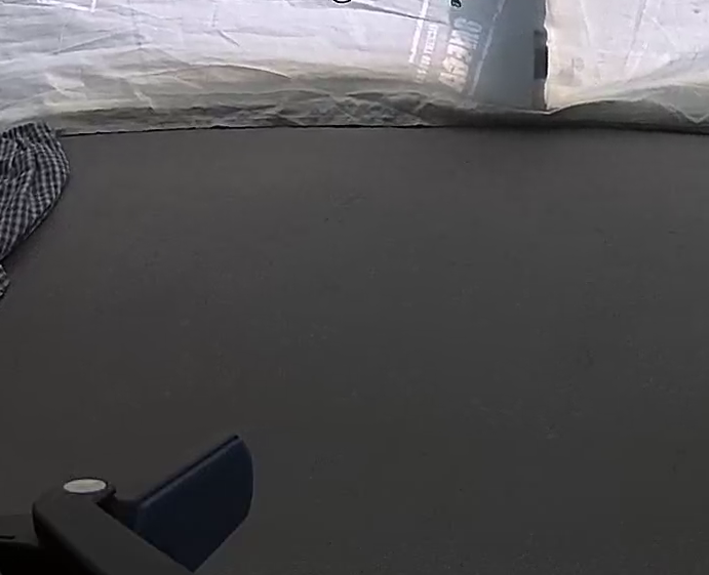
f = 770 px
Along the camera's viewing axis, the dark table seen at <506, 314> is 56.2 cm out.
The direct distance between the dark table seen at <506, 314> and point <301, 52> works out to 43.0 cm.
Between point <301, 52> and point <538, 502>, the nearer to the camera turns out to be point <538, 502>.
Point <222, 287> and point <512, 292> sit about 23.6 cm from each other.
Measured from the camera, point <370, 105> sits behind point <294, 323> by 25.2 cm.
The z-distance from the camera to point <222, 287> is 62.6 cm.
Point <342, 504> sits 44.8 cm from the camera.
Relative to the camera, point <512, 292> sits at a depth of 58.2 cm.
